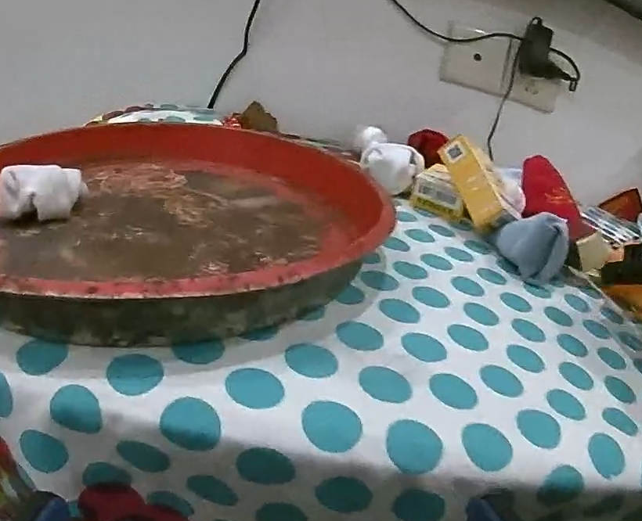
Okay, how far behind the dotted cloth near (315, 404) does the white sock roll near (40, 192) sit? 9.5 cm
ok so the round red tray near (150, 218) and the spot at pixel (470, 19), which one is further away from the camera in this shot The spot at pixel (470, 19)
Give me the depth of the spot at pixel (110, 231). 30.3 cm
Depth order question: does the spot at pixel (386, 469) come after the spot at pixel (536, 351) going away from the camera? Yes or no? No
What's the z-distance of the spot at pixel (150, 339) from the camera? 20.1 cm
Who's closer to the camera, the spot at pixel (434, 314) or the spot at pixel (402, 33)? The spot at pixel (434, 314)
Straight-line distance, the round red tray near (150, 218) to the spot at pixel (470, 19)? 50.2 cm
